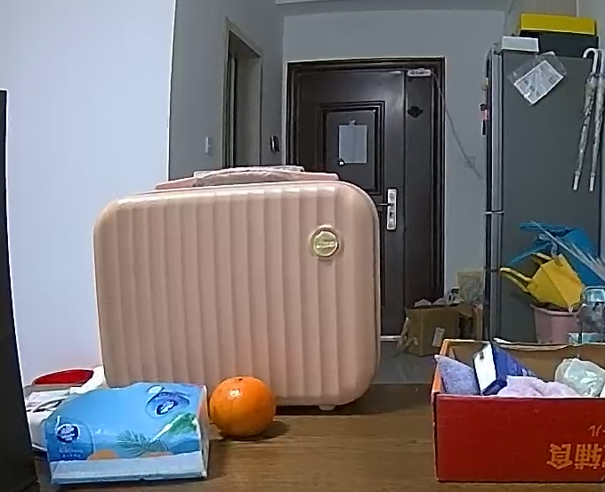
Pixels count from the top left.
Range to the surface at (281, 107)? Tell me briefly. Estimated at 518cm.
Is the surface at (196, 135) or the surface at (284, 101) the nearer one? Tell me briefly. I'd say the surface at (196, 135).
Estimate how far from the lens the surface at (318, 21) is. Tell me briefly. It's about 506cm away.
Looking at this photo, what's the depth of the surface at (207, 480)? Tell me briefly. The depth is 52cm.
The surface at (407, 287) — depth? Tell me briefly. The depth is 510cm.
